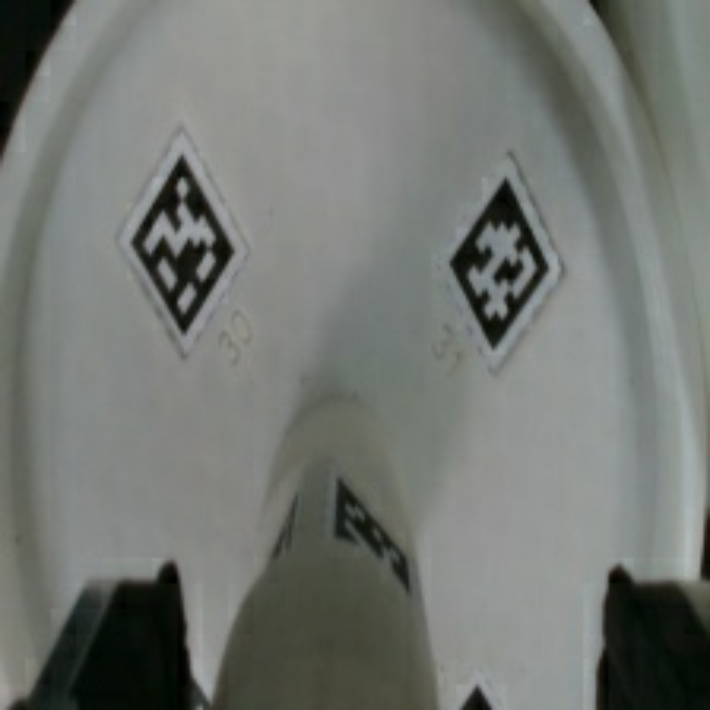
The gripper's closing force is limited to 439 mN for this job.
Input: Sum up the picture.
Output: It shows a pale rounded disc with black-and-white coded markers and a pale post-like part, seen between two dark gripper fingers.
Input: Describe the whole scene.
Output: A large pale, rounded surface with a raised rim fills most of the view, with black-and-white square markers stuck on it. A pale post-like part with more markers rises near the bottom centre. Dark gripper fingers show at the lower left and right corners.
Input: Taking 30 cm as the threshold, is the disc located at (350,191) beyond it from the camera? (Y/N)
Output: N.
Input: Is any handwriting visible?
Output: Yes, there are faint handwritten numbers on the pale surface.
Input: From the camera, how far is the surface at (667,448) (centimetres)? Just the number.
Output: 13.6
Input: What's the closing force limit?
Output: The closing force limit is 439 mN.
